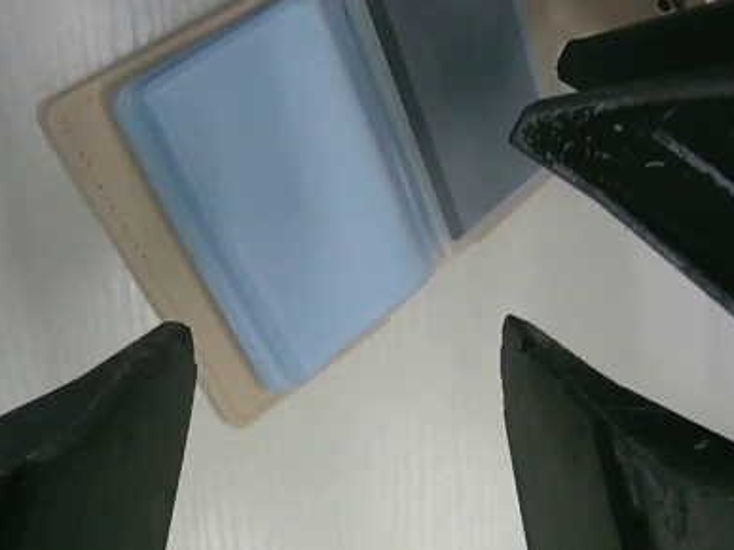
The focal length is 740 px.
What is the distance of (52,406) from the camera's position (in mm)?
97

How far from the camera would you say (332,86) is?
0.203 m

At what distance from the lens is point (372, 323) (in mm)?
231

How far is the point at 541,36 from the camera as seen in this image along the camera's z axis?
24.8 centimetres

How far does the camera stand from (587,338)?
1.009 feet

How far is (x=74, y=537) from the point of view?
86 mm

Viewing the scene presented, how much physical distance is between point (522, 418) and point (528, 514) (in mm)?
16

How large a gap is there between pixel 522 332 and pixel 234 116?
9.4 centimetres

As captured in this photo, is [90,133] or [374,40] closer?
[90,133]

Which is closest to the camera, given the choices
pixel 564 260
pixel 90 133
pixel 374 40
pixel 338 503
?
pixel 90 133

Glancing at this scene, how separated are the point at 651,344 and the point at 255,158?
22.3 cm

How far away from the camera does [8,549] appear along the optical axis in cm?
6.9

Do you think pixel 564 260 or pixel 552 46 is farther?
pixel 564 260

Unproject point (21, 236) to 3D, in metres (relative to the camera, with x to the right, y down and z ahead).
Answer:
(-0.078, -0.009, 0.164)

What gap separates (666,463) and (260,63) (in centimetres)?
14.3

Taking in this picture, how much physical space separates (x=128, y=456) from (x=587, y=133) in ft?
0.439

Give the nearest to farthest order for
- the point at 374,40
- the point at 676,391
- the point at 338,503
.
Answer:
the point at 374,40
the point at 338,503
the point at 676,391

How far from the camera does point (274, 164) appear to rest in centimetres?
19.8

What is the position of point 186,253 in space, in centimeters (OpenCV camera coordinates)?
(-4.7, -0.6, 19.0)

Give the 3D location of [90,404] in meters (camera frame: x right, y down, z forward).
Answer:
(-0.037, 0.017, 0.098)

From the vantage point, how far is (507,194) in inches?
10.04

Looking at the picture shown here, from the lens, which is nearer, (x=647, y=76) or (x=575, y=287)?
(x=647, y=76)

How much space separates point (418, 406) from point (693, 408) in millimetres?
192
